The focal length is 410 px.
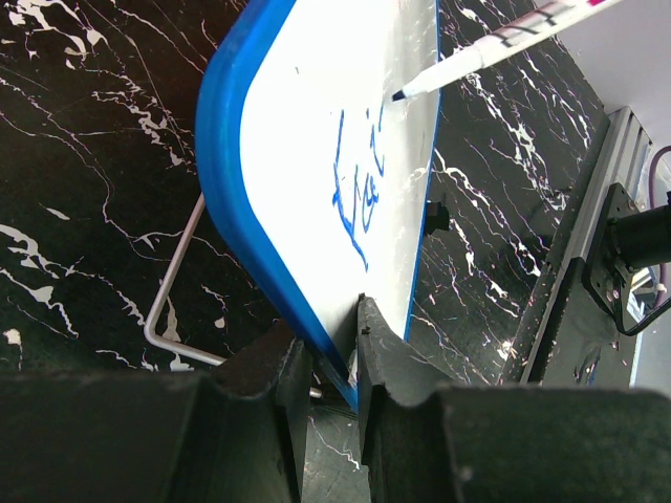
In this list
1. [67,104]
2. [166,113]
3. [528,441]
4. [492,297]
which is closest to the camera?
[528,441]

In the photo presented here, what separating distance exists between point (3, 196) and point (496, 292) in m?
0.347

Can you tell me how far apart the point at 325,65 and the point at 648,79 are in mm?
746

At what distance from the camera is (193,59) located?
0.853 ft

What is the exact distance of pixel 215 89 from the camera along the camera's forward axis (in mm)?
62

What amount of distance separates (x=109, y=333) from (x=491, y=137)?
38.6 cm

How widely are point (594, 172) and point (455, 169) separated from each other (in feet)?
0.997

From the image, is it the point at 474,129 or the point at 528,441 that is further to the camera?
the point at 474,129

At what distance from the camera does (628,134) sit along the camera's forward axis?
63.7cm

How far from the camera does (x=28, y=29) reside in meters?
0.212

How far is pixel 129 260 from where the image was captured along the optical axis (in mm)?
209

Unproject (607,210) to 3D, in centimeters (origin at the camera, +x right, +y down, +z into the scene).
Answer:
(33.7, -5.6, 50.4)

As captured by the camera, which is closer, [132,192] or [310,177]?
[310,177]

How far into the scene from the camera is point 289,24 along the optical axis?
0.080 meters

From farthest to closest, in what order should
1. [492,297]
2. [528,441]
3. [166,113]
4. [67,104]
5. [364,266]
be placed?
1. [492,297]
2. [166,113]
3. [67,104]
4. [364,266]
5. [528,441]

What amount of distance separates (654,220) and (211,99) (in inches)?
21.43

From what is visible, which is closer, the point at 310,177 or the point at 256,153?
the point at 256,153

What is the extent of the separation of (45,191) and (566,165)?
52.8 cm

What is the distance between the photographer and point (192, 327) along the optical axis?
21.6 cm

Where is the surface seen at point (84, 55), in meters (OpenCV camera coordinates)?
(-0.140, -0.111, 0.224)

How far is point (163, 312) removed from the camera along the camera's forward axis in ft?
0.691

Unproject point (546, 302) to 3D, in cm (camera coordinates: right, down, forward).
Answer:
(20.6, 4.6, 39.9)

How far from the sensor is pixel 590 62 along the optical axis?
64.2 centimetres
